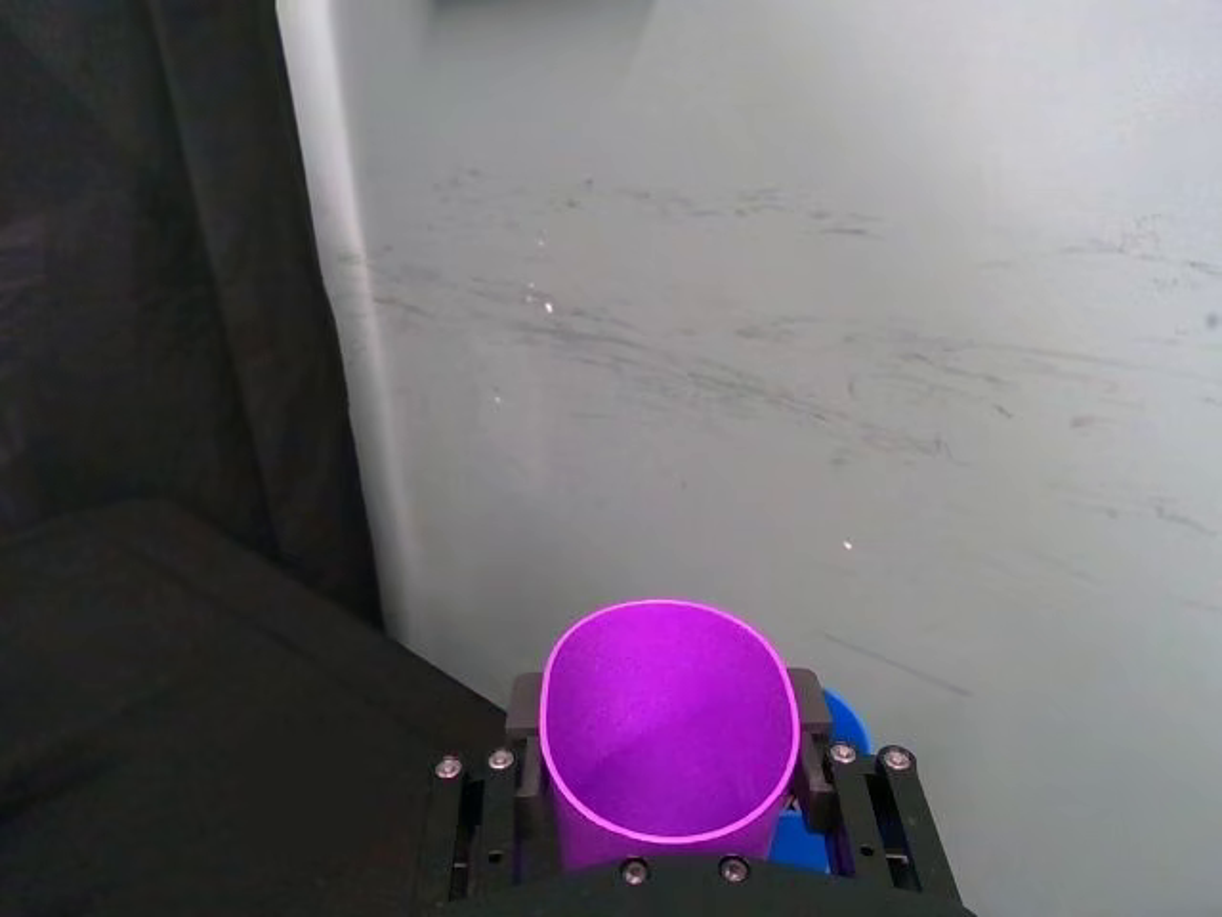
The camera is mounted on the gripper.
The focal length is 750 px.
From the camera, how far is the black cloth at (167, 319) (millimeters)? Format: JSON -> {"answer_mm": 725}
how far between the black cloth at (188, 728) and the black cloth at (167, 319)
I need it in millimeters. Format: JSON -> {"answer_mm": 431}
